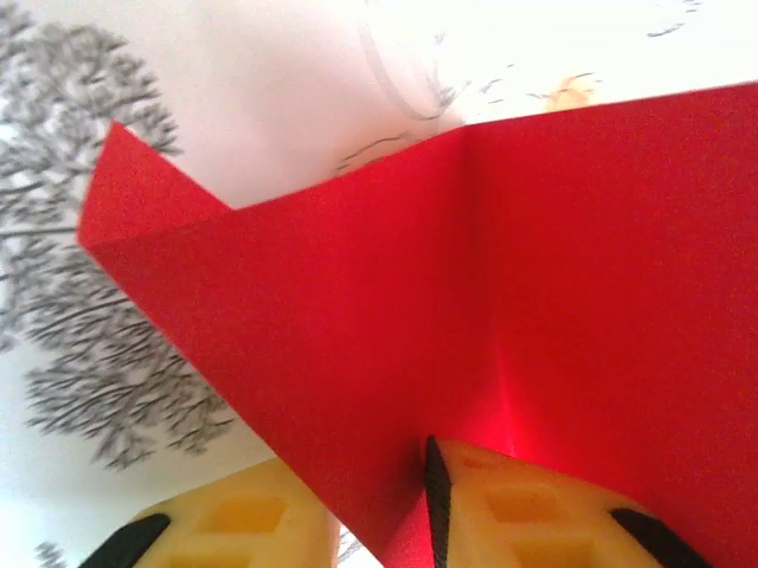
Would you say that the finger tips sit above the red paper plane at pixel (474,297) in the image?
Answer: no
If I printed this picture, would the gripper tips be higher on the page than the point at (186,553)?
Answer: yes
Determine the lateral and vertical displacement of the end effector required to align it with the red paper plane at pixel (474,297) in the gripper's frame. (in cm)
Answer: right by 1.9cm, up by 2.6cm
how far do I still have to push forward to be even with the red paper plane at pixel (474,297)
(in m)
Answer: 0.021m
